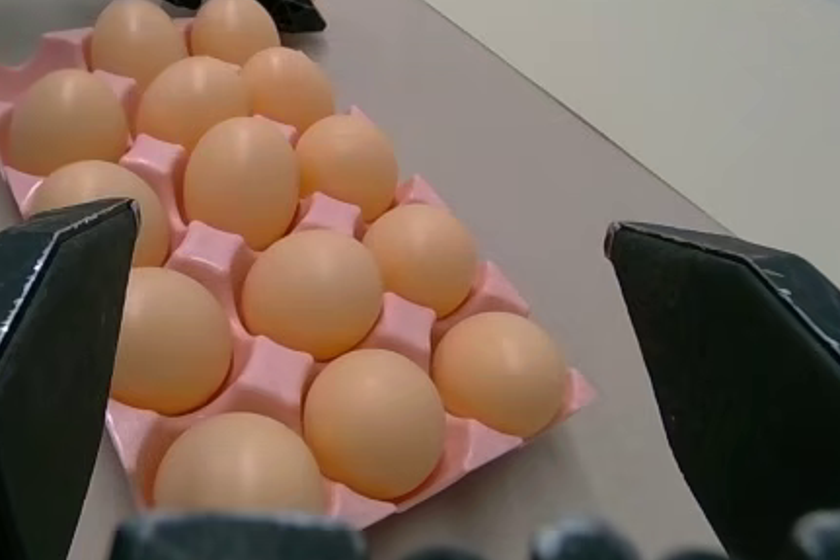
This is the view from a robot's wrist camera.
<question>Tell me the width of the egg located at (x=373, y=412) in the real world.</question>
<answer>~40mm</answer>
